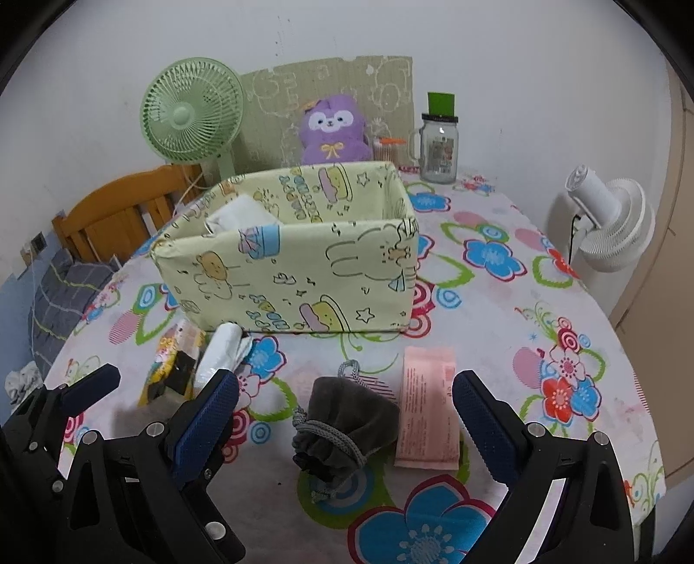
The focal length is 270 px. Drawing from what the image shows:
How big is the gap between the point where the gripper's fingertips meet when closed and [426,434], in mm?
67

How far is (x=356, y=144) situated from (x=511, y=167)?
422 millimetres

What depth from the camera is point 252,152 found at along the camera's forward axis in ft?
1.89

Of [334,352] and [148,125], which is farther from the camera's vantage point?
[148,125]

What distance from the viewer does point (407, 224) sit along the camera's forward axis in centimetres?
14.7

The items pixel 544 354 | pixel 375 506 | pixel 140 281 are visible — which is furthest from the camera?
pixel 140 281

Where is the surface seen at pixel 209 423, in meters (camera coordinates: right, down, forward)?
(-0.049, 0.045, 0.079)

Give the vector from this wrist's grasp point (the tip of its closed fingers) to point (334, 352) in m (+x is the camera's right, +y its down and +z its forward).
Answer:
(-0.009, 0.006, 0.072)

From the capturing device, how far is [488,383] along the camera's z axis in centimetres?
16.7

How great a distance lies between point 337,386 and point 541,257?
30.6 cm

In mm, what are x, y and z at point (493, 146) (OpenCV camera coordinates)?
(372, -377, 516)

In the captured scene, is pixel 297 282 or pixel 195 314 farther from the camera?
pixel 195 314

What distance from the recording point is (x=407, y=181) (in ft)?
1.59

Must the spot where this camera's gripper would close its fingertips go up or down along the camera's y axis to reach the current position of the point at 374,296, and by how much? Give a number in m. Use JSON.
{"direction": "up", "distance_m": 0.037}

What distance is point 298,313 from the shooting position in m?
0.20

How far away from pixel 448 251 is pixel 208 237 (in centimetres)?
25.0

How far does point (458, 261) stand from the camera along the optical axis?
0.904 ft

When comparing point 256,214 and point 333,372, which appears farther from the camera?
point 256,214

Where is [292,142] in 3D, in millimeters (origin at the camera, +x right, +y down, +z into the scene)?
(-128, -375, 560)

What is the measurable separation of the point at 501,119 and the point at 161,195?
37.25 inches

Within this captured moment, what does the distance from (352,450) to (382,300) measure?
0.339 feet

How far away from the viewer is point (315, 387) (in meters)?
0.15

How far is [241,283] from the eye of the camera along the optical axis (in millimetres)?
177

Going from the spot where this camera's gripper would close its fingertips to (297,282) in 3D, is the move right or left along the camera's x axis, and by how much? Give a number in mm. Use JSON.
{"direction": "left", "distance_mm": 33}

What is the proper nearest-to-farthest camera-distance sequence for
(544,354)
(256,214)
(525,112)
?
(544,354) → (256,214) → (525,112)

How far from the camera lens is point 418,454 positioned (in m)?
0.13

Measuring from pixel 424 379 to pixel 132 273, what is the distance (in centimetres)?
43.8
